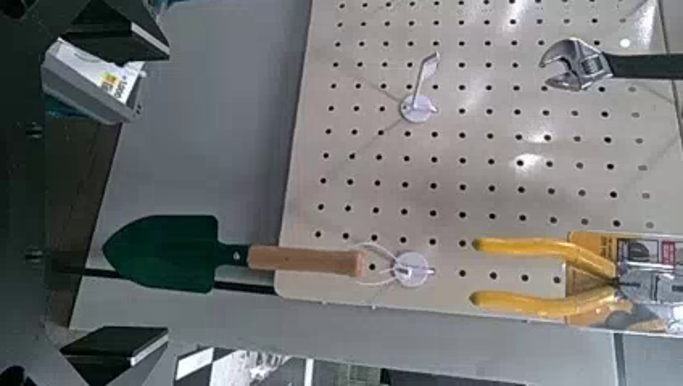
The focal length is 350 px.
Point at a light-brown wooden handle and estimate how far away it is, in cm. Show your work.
Location: (269, 258)
Opposite edges: (248, 257), (362, 264)
Apparent span = sqrt((362 - 248)**2 + (264 - 257)**2) = 114 px
True span ~ 8.8 cm
Depth = focal length * true span / apparent span = 350 * 8.8 / 114 = 27.0 cm
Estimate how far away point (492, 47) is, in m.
0.395
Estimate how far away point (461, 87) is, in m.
0.387
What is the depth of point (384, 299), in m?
0.336
